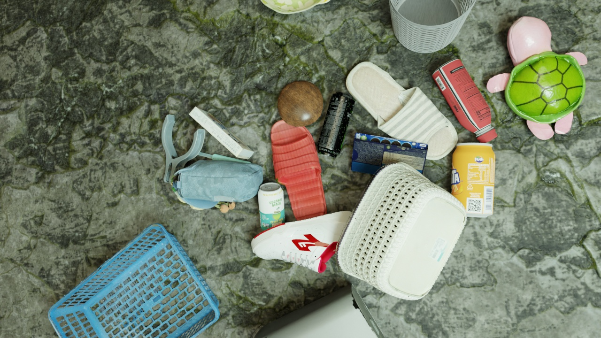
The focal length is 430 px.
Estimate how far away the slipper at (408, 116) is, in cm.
90.6
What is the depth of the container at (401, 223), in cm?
81.4
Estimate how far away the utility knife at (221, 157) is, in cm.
100.5
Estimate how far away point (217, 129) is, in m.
0.959
